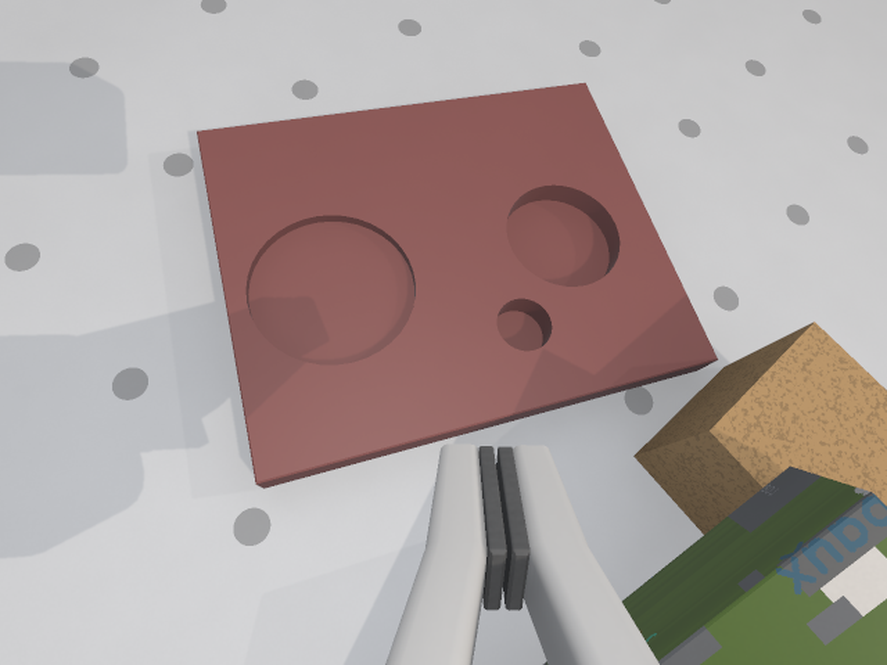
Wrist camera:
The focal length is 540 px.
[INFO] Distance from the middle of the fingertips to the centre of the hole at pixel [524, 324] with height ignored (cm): 6.3
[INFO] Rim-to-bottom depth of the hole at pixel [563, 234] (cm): 0.9
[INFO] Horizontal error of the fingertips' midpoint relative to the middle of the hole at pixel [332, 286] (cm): 7.5
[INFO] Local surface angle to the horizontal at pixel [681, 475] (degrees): 90
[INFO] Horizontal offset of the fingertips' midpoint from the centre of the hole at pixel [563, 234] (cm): 10.3
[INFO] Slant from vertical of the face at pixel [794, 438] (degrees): 90
